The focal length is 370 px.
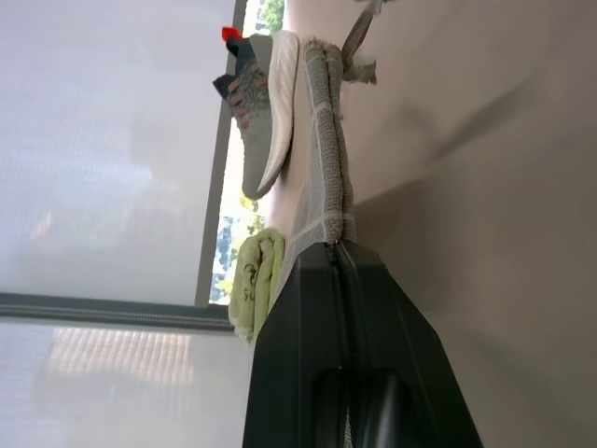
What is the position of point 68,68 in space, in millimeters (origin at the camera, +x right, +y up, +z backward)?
(-490, 334, -774)

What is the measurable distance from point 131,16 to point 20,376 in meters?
0.79

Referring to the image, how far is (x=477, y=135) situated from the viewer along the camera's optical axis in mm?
133

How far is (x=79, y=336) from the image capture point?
756mm

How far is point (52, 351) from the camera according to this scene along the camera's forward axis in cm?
73.9

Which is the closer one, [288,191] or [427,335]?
[427,335]

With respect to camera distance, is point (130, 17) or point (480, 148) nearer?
point (480, 148)

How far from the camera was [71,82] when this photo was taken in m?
0.77

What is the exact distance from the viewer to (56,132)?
2.509ft

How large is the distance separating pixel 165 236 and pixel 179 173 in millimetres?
146

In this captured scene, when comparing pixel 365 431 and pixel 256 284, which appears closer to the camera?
pixel 365 431

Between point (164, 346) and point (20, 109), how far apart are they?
0.58 meters

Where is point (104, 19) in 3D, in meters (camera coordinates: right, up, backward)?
(-0.424, 0.451, -0.795)

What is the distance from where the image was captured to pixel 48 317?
752 mm

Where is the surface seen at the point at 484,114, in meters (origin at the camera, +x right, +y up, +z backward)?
(0.066, 0.040, -0.130)

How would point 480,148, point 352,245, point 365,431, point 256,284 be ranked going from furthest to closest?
1. point 256,284
2. point 480,148
3. point 352,245
4. point 365,431

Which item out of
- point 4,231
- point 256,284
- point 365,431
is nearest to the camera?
point 365,431

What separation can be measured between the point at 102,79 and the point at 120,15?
15.3 cm

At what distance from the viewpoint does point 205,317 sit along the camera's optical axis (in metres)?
0.81

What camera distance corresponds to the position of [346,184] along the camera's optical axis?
0.10m

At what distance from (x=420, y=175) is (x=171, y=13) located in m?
0.88

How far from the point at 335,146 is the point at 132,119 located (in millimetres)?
821

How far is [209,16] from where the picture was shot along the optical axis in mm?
859
